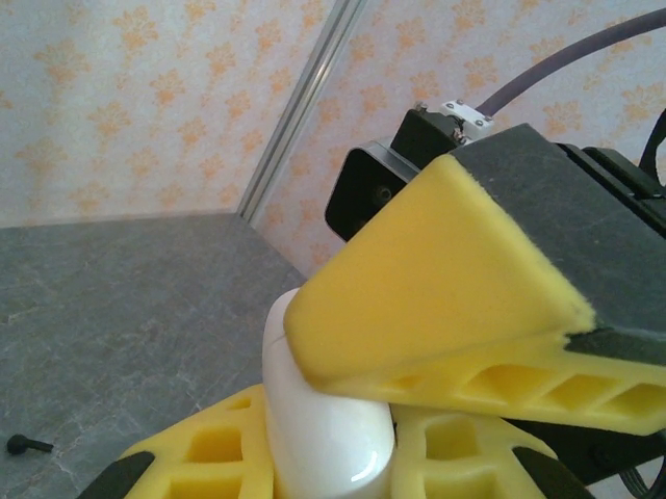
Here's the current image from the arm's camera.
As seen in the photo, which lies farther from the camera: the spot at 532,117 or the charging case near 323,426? the spot at 532,117
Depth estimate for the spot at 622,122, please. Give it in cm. 55.7 cm
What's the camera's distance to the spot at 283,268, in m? 0.788 m
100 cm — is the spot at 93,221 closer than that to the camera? yes
